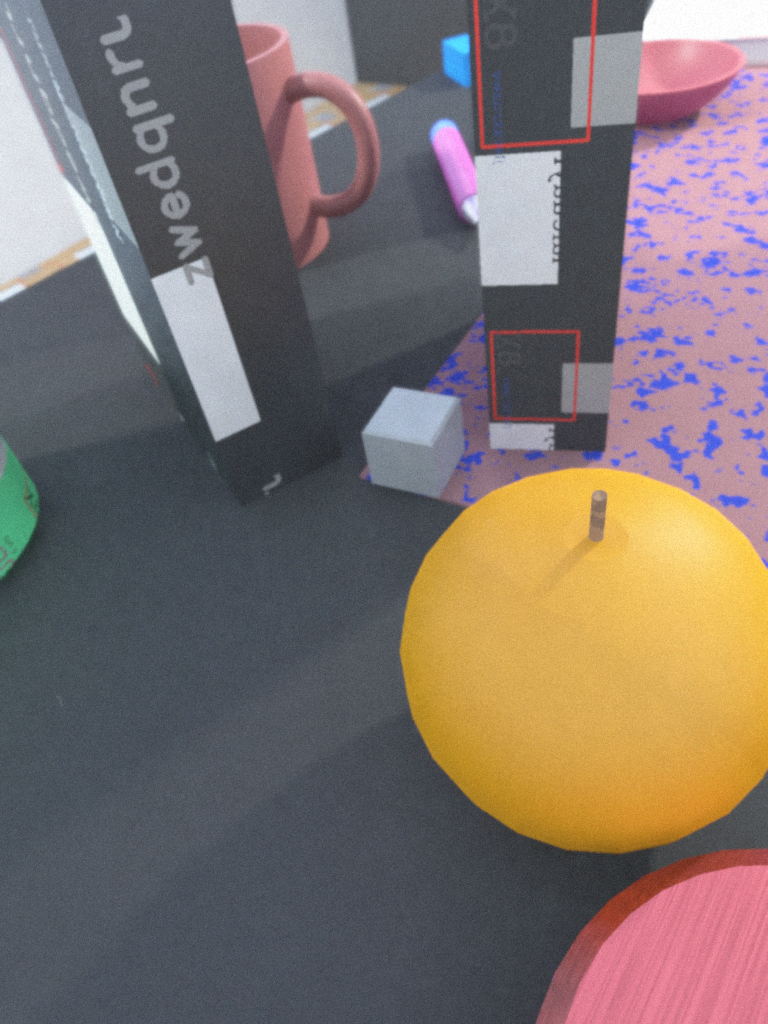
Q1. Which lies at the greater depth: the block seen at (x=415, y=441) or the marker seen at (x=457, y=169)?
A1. The marker

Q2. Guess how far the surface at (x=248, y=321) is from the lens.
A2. About 212mm

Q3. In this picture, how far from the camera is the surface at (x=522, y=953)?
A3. About 149mm

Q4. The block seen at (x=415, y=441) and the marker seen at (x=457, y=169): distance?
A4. About 221mm

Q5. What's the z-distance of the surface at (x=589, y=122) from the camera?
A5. About 173mm

